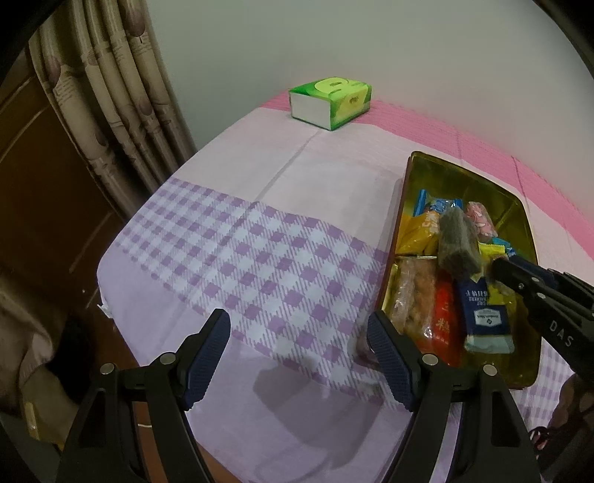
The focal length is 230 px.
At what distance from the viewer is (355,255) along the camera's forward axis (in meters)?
0.21

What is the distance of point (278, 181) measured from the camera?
0.905ft

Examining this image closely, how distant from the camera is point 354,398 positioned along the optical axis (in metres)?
0.15

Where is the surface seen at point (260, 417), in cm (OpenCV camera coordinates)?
(-2.9, 13.1, 14.4)

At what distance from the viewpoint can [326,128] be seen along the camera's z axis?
341 millimetres

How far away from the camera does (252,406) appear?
149 mm

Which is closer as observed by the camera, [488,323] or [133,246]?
[488,323]

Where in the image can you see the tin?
(408,208)

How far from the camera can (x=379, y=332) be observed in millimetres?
98

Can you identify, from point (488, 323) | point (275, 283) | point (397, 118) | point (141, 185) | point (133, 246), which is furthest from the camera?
point (141, 185)

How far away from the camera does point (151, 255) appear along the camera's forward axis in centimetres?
23.4

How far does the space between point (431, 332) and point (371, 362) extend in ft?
0.17

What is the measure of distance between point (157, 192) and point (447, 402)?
1.248 ft

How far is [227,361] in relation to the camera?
0.17 meters

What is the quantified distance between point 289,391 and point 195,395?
11.2 cm

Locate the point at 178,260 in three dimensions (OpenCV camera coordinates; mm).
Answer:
(-130, 11, 227)

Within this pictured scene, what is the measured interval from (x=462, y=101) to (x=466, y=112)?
0.03 metres

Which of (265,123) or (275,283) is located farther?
(265,123)
